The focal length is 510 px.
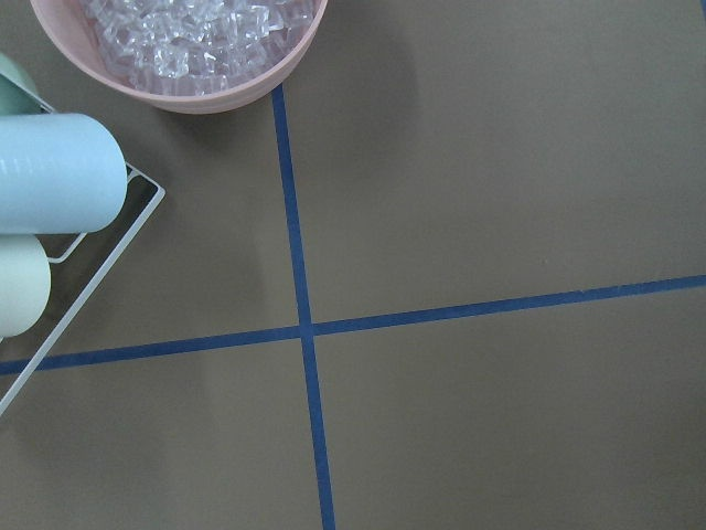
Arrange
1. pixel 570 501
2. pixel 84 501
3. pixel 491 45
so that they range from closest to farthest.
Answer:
1. pixel 84 501
2. pixel 570 501
3. pixel 491 45

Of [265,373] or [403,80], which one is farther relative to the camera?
[403,80]

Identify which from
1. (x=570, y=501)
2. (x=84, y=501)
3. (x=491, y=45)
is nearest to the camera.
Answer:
(x=84, y=501)

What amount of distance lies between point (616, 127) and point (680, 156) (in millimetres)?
63

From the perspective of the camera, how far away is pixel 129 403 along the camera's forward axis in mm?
396

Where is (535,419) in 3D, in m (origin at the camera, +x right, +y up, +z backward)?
(0.149, -0.124, -0.420)

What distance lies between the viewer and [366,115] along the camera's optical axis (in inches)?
16.95

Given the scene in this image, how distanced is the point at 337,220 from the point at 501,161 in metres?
0.149

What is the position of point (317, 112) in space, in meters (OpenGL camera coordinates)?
(-0.030, 0.130, -0.427)

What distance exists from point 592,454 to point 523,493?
0.067 metres

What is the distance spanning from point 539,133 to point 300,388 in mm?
295

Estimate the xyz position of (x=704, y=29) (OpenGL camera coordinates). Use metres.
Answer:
(0.320, 0.218, -0.464)

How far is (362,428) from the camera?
1.340 feet

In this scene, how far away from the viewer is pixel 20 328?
1.012 feet

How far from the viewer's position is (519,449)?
0.417 m

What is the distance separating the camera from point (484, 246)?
429 mm

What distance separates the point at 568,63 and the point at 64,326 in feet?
1.545

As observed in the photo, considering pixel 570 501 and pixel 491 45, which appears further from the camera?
pixel 491 45

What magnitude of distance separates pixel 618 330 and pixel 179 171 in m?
0.387

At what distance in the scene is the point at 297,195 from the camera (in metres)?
0.420

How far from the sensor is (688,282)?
1.451 ft

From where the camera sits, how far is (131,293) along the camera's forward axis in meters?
0.403
